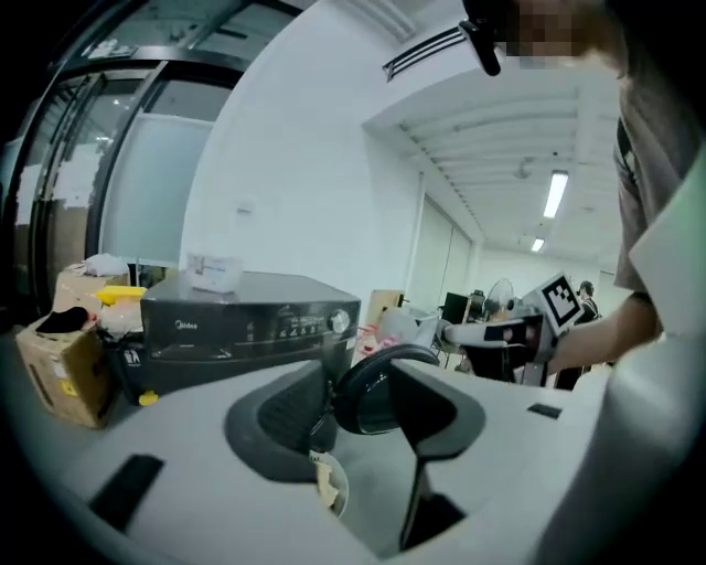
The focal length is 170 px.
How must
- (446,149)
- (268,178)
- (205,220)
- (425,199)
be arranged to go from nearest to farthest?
1. (205,220)
2. (268,178)
3. (446,149)
4. (425,199)

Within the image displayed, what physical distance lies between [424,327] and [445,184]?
236.4 cm

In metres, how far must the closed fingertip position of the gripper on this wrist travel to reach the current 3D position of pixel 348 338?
0.452

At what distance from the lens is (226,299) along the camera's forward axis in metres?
0.307

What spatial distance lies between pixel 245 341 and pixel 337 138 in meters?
1.636

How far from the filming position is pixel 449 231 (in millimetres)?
3261

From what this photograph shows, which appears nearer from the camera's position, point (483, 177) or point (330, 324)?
point (330, 324)

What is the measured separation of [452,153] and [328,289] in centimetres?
247.0

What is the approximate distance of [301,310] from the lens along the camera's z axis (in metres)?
0.404

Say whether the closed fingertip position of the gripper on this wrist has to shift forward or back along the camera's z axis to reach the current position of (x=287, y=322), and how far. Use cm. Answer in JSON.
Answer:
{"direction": "forward", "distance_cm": 27.3}

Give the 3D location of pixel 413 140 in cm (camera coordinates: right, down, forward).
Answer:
(74.8, -177.9, 166.9)

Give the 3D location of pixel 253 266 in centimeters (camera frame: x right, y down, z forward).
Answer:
(-69.9, -10.1, 105.0)

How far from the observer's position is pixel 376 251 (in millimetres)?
1755

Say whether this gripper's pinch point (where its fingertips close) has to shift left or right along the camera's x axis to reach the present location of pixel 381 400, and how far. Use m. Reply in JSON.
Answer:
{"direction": "right", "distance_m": 0.090}

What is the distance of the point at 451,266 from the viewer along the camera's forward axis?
3.639 metres

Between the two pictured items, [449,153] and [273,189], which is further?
[449,153]

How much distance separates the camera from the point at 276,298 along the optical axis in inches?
15.22

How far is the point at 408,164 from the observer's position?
1850mm

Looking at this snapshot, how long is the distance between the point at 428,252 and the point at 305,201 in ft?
7.617

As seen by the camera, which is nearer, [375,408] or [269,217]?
[375,408]

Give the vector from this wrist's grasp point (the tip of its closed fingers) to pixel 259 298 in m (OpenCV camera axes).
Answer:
(-0.232, -0.012, 0.254)

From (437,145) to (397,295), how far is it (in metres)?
2.035

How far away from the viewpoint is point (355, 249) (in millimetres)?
1572

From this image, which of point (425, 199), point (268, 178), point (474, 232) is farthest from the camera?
point (474, 232)

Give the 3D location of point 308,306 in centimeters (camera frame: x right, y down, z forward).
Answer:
(-11.7, 6.5, 41.5)

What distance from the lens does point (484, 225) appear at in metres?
3.640

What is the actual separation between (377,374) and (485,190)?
333.3cm
